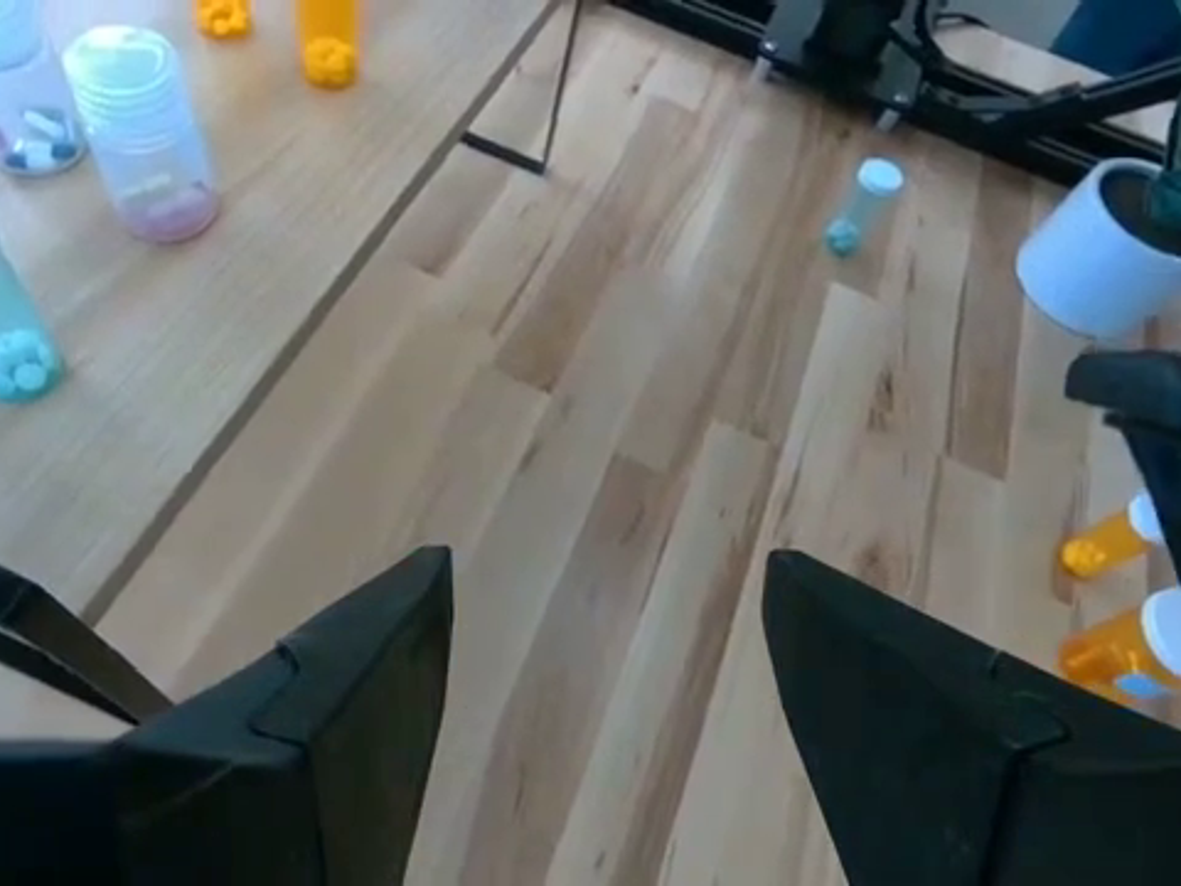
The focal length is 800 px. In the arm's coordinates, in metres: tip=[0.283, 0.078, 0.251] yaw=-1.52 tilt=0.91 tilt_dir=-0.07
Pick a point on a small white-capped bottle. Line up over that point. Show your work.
Small white-capped bottle: at (121, 60)
Spot straight below the gripper: (480, 825)
Gap right in the picture ~ -0.131 m
Gap up in the picture ~ 0.178 m
Picture right, in the arm's axes = (cos(yaw), sin(yaw)) = (cos(-1.52), sin(-1.52)) = (0.051, -0.999)
Picture up, in the arm's axes = (-sin(yaw), cos(yaw)) = (0.999, 0.051)
Move = gap right * picture right + gap up * picture up = -0.131 * (0.051, -0.999) + 0.178 * (0.999, 0.051) = (0.171, 0.140) m
Target = tip + move = (0.283, 0.078) + (0.171, 0.140) = (0.454, 0.218) m
Length of the move = sqrt(0.171**2 + 0.140**2) = 0.221 m
Lined up before the move (within 0.02 m)? 0.221 >= 0.02, so no
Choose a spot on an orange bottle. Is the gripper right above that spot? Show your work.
Orange bottle: at (1167, 648)
Spot straight below the gripper: (480, 825)
Gap right in the picture ~ 0.301 m
Gap up in the picture ~ 0.070 m
Picture right, in the arm's axes = (cos(yaw), sin(yaw)) = (cos(-1.52), sin(-1.52)) = (0.051, -0.999)
Picture up, in the arm's axes = (-sin(yaw), cos(yaw)) = (0.999, 0.051)
Move = gap right * picture right + gap up * picture up = 0.301 * (0.051, -0.999) + 0.070 * (0.999, 0.051) = (0.085, -0.297) m
Target = tip + move = (0.283, 0.078) + (0.085, -0.297) = (0.368, -0.219) m
Length of the move = sqrt(0.085**2 + (-0.297)**2) = 0.309 m
Lined up (within 0.02 m)? 0.309 >= 0.02, so no
